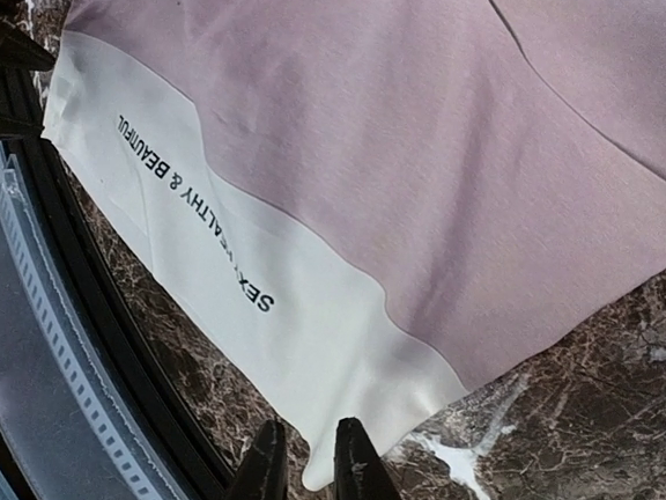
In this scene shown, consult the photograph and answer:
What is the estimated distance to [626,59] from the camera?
0.087 m

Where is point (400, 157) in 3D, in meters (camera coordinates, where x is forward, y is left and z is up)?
(0.124, -0.022, 0.029)

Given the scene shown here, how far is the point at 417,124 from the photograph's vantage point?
4.69 inches

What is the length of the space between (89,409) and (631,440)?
0.316 meters

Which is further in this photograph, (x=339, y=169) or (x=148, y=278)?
(x=148, y=278)

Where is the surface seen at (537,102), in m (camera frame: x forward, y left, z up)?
(0.102, -0.061, 0.044)

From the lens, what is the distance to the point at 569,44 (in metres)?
0.094

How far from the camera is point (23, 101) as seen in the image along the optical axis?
0.232m

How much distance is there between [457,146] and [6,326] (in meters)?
0.428

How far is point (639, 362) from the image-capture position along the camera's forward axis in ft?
0.319

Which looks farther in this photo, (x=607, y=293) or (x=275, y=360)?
(x=275, y=360)

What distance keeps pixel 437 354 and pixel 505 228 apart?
4.7 centimetres

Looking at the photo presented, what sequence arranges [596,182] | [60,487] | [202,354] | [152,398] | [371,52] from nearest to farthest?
[596,182] → [371,52] → [202,354] → [152,398] → [60,487]

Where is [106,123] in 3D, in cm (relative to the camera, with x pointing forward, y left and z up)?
(18.5, 12.3, 7.0)

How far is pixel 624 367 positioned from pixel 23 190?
1.213 ft

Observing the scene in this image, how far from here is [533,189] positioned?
107 millimetres

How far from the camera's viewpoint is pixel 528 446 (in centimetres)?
11.6

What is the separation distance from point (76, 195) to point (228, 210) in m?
0.127

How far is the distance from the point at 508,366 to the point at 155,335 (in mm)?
166

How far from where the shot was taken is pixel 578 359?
107mm

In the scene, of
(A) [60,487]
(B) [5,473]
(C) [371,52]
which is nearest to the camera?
(C) [371,52]

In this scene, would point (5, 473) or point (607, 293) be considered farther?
point (5, 473)

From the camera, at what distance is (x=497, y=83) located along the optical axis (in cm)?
10.7
